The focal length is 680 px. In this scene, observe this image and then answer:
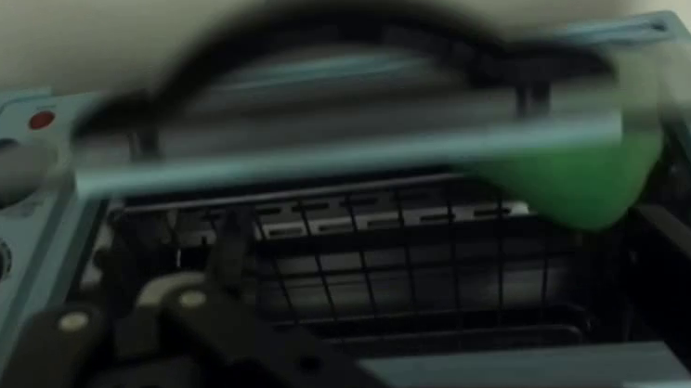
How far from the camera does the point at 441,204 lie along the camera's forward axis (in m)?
0.351

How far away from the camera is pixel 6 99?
1.117 ft

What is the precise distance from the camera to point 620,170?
0.238 metres

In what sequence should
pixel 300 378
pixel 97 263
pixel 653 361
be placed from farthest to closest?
pixel 97 263 → pixel 653 361 → pixel 300 378

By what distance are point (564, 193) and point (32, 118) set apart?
24.0 cm

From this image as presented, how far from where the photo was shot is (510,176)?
24.5cm

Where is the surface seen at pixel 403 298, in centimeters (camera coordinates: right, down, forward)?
(3.2, 5.9, 39.5)

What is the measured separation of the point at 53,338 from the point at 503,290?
309mm

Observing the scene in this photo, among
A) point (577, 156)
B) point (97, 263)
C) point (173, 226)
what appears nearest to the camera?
point (577, 156)

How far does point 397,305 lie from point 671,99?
7.62 inches

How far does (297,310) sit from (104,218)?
0.460 feet

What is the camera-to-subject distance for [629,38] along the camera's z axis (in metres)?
0.264

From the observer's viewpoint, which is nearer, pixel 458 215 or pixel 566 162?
pixel 566 162

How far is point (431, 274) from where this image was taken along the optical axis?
14.99 inches

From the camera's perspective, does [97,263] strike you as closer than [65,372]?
No

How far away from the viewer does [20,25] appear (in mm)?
330

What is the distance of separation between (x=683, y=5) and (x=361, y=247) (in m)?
0.196

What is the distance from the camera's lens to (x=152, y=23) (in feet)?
1.079

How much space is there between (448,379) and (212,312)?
0.103 meters

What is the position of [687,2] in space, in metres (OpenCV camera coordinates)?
(0.158, -0.090, 0.322)

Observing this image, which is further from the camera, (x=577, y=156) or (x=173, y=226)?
(x=173, y=226)

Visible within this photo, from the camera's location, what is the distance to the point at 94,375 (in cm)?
10.1

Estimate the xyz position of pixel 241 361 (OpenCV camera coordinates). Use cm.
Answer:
(-1.4, 2.3, 9.4)
